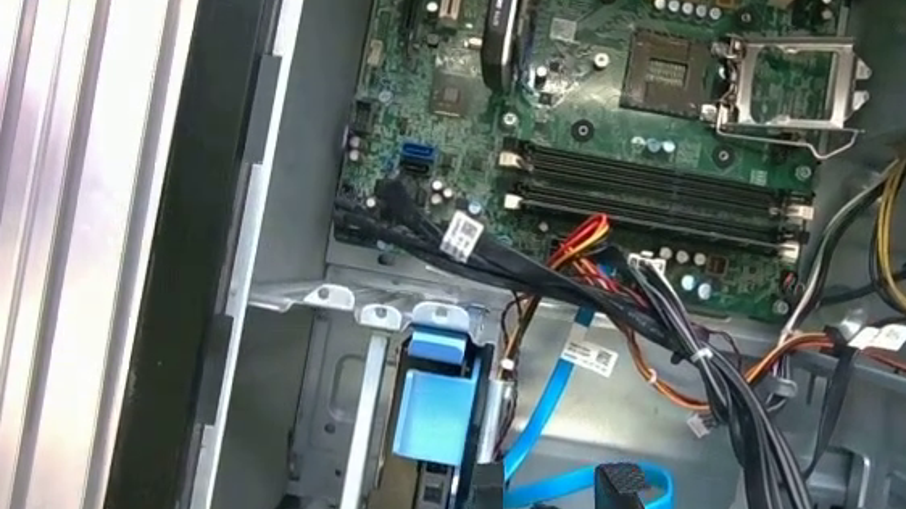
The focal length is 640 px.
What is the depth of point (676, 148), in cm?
33.6
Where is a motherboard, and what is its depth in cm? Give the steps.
Position in the image: (606, 29)
Endpoints: (375, 4), (852, 100)
Span in pixels = sqrt((852 - 375)^2 + (100 - 4)^2) = 487 px
Real span ≈ 24.6 cm
Distance from the camera = focal length * real span / span in pixels = 640 * 24.6 / 487 = 32.3 cm
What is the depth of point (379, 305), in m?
0.194
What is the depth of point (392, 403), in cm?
19.8
